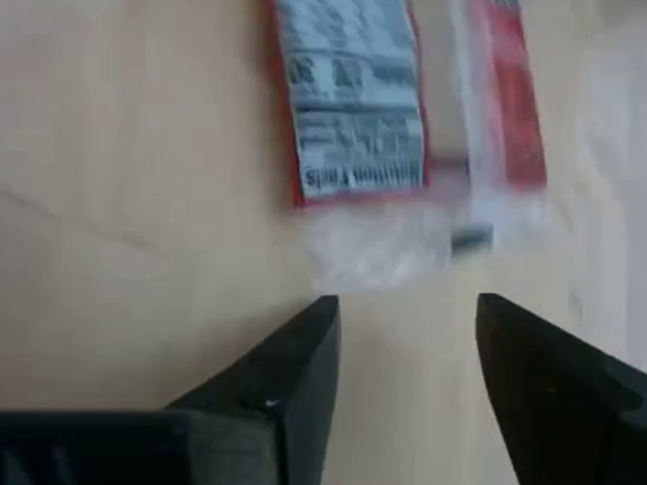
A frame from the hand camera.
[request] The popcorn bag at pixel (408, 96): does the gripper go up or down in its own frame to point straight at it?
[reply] Up
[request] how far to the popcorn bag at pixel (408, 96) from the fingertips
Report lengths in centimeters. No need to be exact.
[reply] Around 6 cm
